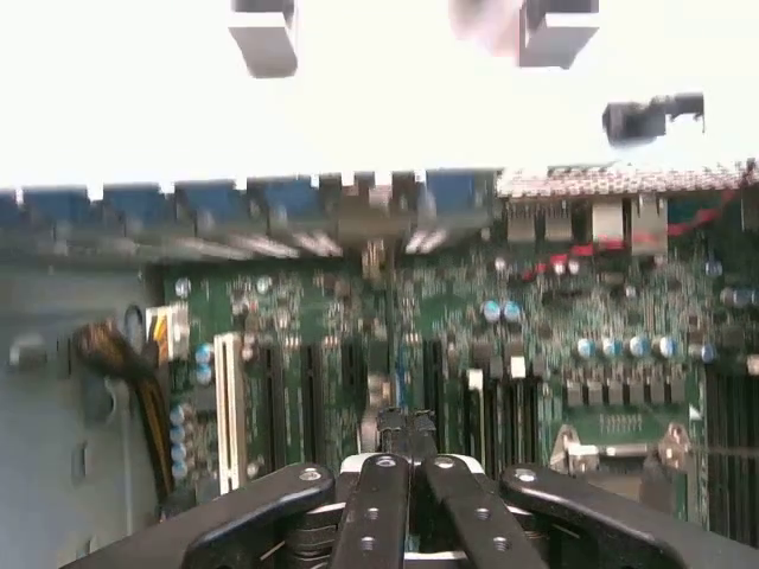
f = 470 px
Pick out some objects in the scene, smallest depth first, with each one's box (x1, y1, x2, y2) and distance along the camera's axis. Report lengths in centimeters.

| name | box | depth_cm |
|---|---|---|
| black plastic part | [421, 455, 548, 569] | 7.8 |
| black plastic part | [329, 454, 410, 569] | 8.0 |
| black plastic part | [500, 466, 759, 569] | 8.3 |
| black plastic part | [65, 465, 334, 569] | 8.5 |
| black plastic part | [390, 172, 420, 212] | 12.8 |
| green circuit board | [165, 211, 759, 525] | 23.0 |
| black plastic part | [521, 378, 540, 462] | 23.0 |
| black plastic part | [481, 367, 502, 478] | 23.1 |
| black plastic part | [422, 339, 446, 448] | 23.2 |
| black plastic part | [502, 383, 521, 465] | 23.3 |
| black plastic part | [261, 345, 287, 469] | 23.5 |
| black plastic part | [342, 339, 368, 405] | 23.5 |
| black plastic part | [301, 344, 326, 463] | 23.7 |
| black plastic part | [366, 340, 390, 375] | 23.7 |

